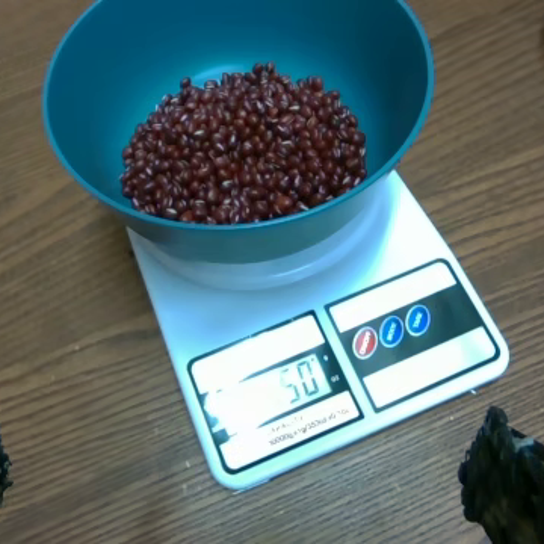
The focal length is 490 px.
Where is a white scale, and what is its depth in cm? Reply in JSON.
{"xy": [328, 339], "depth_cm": 23.7}
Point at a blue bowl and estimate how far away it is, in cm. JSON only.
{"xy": [138, 44], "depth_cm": 25.9}
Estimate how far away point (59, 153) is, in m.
0.194
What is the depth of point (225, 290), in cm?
25.0
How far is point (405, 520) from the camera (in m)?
0.216
